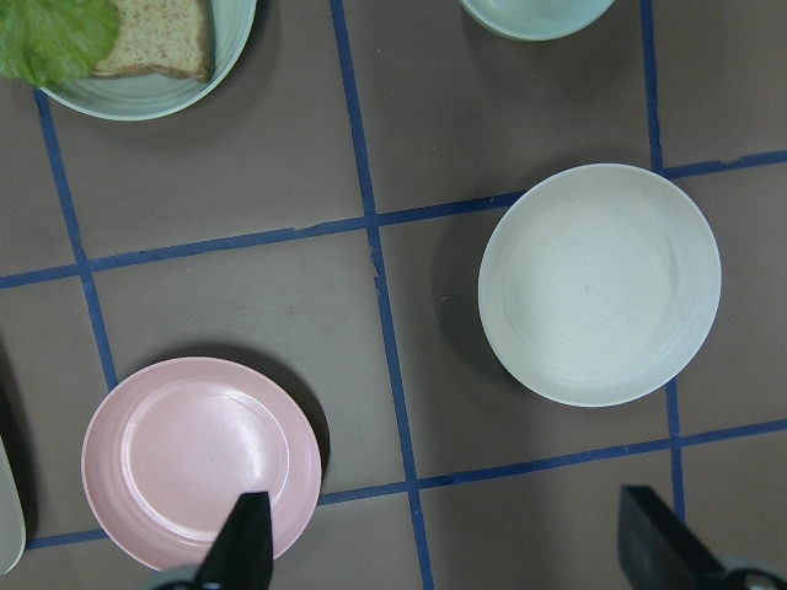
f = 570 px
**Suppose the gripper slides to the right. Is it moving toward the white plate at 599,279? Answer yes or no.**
Yes

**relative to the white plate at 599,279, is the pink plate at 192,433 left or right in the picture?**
Left

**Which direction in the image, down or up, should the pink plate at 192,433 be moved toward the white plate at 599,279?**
Up

